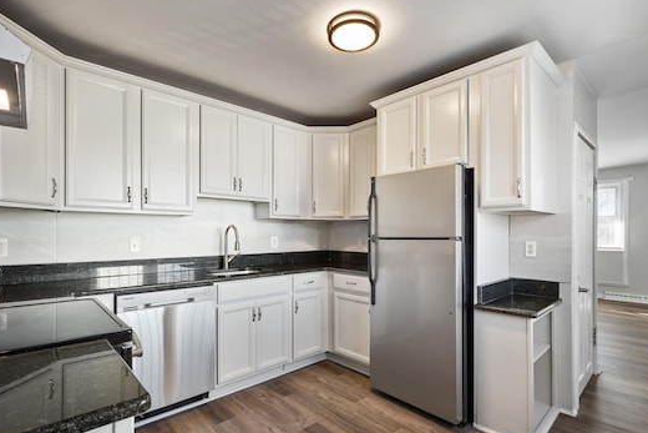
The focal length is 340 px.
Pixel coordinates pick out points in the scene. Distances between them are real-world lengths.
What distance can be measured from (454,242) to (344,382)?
1.56 meters

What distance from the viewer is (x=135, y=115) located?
2464mm

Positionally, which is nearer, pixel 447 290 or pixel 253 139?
pixel 447 290

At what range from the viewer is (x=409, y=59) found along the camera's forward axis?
2.42 metres

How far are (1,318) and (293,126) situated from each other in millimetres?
2642

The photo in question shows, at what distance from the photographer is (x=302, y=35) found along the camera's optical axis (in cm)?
215

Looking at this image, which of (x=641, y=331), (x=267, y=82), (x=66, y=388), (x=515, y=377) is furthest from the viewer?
(x=641, y=331)

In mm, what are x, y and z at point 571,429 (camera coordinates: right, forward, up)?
(1607, 2121, -1387)

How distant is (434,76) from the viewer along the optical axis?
2.67 meters

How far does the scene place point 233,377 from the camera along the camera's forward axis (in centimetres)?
259

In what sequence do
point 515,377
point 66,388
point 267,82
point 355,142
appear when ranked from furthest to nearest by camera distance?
point 355,142 > point 267,82 > point 515,377 > point 66,388

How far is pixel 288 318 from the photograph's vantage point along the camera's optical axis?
296 centimetres

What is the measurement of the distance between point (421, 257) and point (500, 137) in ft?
2.99

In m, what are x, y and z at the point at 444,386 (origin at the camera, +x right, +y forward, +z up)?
(0.79, 2.15, -1.11)

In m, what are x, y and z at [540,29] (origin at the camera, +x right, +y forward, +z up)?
(1.30, 2.08, 1.12)

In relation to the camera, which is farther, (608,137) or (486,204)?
(608,137)

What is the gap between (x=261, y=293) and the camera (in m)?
2.77

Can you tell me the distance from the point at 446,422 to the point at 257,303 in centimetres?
162

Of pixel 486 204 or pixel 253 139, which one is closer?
pixel 486 204

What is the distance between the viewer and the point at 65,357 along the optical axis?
3.04 feet

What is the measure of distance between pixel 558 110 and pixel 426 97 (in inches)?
37.3

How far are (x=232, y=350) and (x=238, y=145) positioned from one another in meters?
1.72

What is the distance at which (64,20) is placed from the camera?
2.01m
